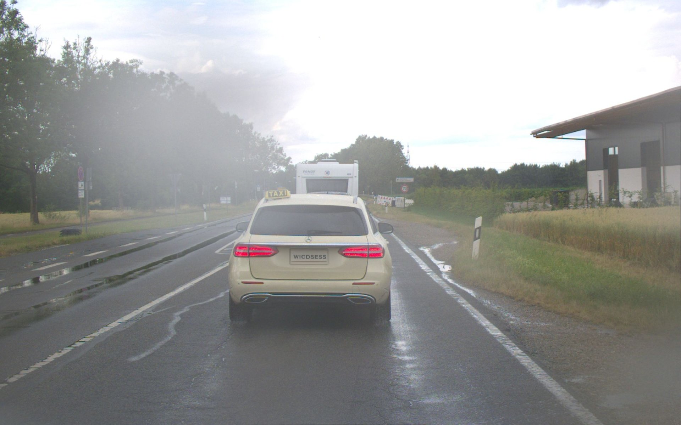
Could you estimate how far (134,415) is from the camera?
27.1 feet

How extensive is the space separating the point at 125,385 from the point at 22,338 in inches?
142

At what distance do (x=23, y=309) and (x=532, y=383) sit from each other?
862 centimetres

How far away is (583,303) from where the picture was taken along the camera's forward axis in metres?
15.8

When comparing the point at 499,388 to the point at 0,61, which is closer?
the point at 499,388

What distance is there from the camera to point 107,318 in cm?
1482

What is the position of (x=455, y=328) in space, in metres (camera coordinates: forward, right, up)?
(13.23, 1.27, -1.31)

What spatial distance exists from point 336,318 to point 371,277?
1.83 feet

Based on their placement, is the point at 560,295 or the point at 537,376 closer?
the point at 537,376

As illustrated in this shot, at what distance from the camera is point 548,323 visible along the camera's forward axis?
1445cm

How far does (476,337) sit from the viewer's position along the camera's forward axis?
12.5m

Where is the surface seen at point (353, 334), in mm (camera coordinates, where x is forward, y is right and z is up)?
(12611, 154, -1308)

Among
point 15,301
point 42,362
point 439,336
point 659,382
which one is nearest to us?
point 659,382

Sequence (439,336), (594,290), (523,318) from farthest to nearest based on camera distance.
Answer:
(594,290)
(523,318)
(439,336)

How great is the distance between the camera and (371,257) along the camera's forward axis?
1276 centimetres

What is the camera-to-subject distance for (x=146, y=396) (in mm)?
9072

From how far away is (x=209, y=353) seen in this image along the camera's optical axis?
11529 millimetres

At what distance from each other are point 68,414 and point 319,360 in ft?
9.49

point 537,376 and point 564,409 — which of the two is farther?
point 537,376

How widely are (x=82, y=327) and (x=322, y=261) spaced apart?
2.95m

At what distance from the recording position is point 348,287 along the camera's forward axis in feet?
41.5

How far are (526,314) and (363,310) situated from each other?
3297 millimetres

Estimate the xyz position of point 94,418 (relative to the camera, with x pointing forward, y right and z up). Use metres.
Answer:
(8.22, -1.65, -1.41)
